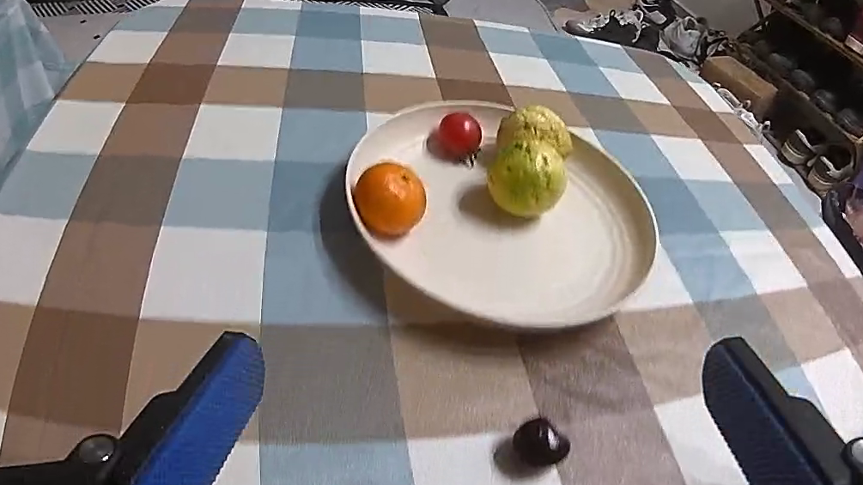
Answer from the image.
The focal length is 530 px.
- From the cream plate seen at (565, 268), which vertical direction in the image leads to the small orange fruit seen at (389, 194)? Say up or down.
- up
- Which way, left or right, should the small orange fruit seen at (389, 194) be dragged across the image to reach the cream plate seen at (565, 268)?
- right
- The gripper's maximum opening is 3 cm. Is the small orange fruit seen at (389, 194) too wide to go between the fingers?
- yes
